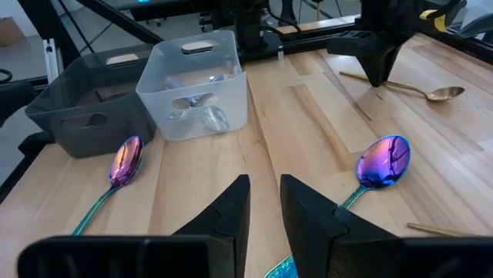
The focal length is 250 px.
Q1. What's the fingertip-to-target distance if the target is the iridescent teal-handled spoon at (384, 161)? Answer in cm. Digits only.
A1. 19.0

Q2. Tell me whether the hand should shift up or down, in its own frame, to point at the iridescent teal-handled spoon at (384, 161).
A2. down

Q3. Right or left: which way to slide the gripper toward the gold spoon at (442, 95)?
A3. right

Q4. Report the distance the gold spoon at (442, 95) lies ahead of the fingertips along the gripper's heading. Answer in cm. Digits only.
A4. 25.8

